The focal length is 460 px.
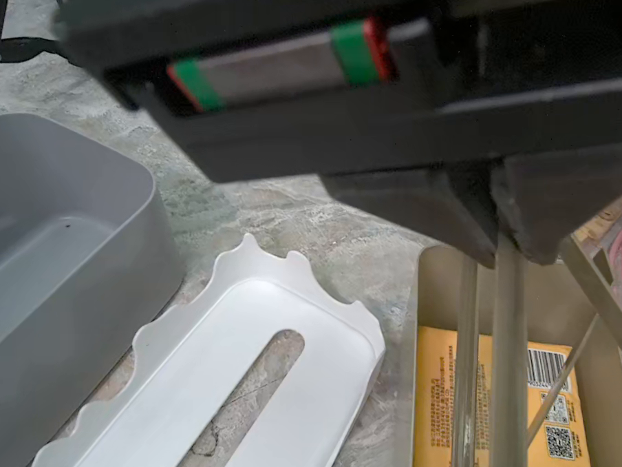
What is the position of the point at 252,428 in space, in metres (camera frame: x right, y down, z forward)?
(-0.032, 0.108, 0.282)

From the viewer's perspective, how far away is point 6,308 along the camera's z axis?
340mm

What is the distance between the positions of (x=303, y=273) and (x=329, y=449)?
4.21 inches

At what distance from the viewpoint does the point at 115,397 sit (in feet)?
0.937

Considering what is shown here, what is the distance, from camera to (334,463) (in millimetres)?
271

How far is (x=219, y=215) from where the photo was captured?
1.256 ft

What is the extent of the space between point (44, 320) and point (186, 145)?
22.0cm

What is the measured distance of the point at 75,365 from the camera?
0.938ft

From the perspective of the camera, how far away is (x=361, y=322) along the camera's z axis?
1.039ft

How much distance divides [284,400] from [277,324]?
50 mm

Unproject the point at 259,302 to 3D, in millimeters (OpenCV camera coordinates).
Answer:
(-32, 45, 331)

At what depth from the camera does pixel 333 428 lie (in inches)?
11.14

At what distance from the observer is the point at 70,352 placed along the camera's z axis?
0.914ft

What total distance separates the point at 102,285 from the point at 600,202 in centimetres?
27.1

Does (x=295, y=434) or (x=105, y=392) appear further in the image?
(x=105, y=392)

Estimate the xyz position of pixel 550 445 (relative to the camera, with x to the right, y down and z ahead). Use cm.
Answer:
(12.3, 10.2, 21.5)

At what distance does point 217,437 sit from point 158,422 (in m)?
0.034

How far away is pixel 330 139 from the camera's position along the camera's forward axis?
0.065 metres

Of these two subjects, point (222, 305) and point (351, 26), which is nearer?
point (351, 26)

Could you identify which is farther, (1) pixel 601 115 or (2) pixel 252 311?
(2) pixel 252 311

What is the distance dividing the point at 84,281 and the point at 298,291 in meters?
0.126

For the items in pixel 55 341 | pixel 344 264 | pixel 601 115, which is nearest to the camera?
pixel 601 115

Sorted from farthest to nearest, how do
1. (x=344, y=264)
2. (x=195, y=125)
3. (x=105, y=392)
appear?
(x=344, y=264)
(x=105, y=392)
(x=195, y=125)
